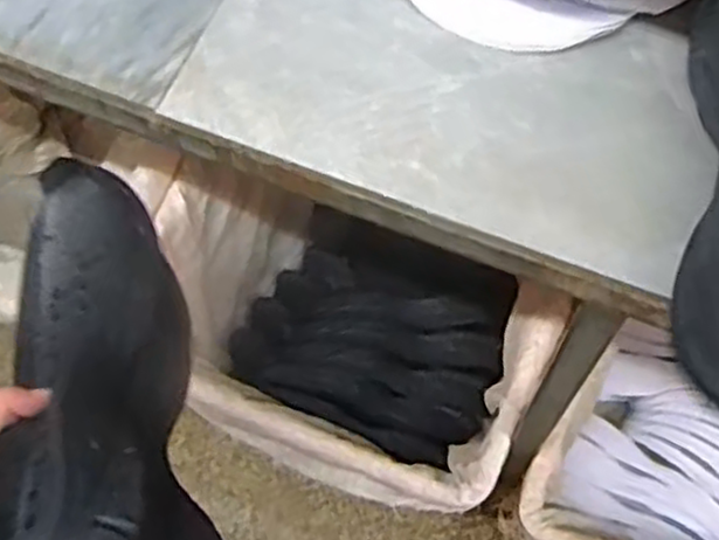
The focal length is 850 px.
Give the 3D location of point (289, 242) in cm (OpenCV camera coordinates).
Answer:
(-10.8, -4.1, 132.4)

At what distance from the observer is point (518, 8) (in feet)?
1.92

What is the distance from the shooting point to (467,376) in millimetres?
1097

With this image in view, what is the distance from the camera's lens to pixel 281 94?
1.899 ft

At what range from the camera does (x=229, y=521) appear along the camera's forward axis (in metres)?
1.38

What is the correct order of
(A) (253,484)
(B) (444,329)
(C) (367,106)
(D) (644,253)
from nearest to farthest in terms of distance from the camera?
1. (D) (644,253)
2. (C) (367,106)
3. (B) (444,329)
4. (A) (253,484)

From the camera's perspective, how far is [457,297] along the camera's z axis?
111.1 cm

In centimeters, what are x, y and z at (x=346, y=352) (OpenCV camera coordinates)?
(-1.7, 10.9, 111.1)

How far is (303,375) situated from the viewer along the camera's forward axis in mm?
1114

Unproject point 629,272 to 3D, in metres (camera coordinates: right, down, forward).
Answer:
(0.161, 0.002, 0.506)

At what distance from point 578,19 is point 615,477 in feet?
2.45

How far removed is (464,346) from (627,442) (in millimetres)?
275

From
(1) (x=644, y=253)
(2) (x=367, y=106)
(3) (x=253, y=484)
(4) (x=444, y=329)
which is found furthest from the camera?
(3) (x=253, y=484)

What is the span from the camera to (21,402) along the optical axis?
1.650 feet

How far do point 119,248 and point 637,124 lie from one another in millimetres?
340

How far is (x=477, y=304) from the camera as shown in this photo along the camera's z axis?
3.624ft

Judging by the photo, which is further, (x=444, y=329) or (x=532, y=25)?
(x=444, y=329)

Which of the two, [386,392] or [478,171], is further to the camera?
[386,392]

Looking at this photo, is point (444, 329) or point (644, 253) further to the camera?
point (444, 329)

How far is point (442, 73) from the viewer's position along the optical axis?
1.887 ft

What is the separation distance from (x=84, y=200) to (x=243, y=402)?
1.302 feet

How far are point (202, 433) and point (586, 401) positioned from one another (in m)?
0.68

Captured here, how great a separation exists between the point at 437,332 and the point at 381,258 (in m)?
0.20
